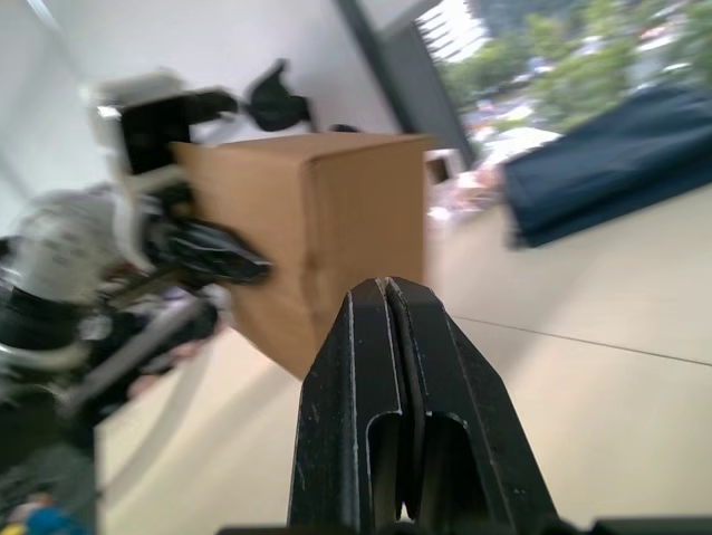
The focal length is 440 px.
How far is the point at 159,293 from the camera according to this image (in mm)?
236

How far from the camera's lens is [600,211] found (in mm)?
444

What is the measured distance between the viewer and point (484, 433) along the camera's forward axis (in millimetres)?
58

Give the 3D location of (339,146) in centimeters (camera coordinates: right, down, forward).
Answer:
(-0.6, -4.5, 16.2)

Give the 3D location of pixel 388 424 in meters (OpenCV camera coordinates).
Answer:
(0.004, 0.021, 0.059)

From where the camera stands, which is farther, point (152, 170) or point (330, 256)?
point (152, 170)

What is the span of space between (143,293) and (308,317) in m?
0.107

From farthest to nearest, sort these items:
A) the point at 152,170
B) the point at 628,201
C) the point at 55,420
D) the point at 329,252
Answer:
1. the point at 628,201
2. the point at 55,420
3. the point at 152,170
4. the point at 329,252

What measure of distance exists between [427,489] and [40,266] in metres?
0.291

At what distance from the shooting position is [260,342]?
22.9cm

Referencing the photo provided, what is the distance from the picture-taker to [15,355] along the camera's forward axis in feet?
0.912

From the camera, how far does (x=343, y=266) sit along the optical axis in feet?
0.552

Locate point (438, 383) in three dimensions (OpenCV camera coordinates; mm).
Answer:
(12, 17, 63)

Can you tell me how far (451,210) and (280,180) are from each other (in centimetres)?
52.3

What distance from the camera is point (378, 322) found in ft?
0.243

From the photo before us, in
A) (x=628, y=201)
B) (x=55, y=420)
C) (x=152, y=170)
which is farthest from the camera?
(x=628, y=201)

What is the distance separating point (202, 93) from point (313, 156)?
0.127 metres

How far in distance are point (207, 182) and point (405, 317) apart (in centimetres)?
16.8

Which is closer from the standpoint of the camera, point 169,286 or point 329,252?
point 329,252

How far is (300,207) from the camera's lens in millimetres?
156

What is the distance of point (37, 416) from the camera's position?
11.86 inches

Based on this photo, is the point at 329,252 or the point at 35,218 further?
the point at 35,218
